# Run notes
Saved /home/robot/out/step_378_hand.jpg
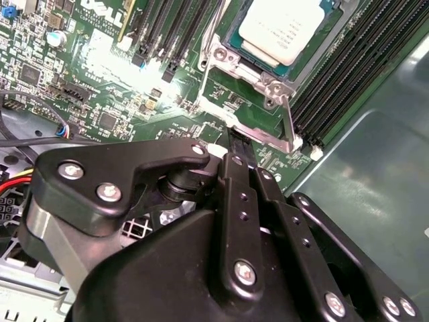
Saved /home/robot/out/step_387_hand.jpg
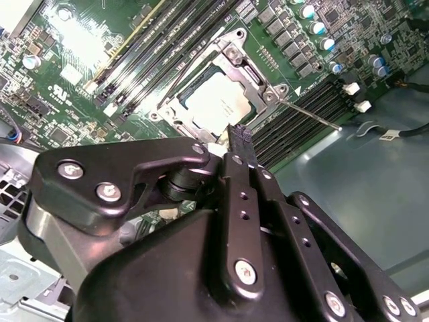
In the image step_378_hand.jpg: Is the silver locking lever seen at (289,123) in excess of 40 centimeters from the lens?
No
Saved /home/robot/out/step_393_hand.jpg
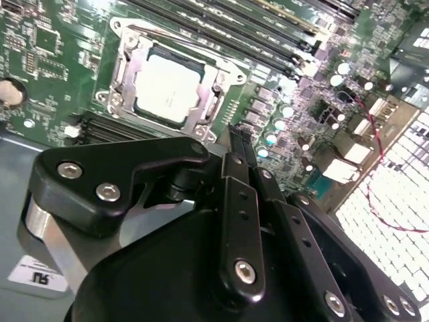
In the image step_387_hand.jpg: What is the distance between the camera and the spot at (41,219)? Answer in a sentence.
Looking through the camera, the spot at (41,219) is about 7.3 centimeters away.
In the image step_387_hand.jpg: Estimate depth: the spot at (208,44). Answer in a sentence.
From the look of it, the spot at (208,44) is 19.6 centimeters from the camera.
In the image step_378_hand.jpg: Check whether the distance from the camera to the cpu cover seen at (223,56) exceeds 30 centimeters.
No
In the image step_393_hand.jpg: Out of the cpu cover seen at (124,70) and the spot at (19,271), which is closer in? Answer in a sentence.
Checking the cpu cover seen at (124,70) against the spot at (19,271), the one with less depth is the spot at (19,271).
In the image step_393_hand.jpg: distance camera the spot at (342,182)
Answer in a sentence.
Looking through the camera, the spot at (342,182) is about 21.5 centimeters away.
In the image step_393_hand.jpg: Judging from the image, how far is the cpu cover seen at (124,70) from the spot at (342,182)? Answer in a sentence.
Measured point to point, the cpu cover seen at (124,70) and the spot at (342,182) are 19.2 centimeters apart.
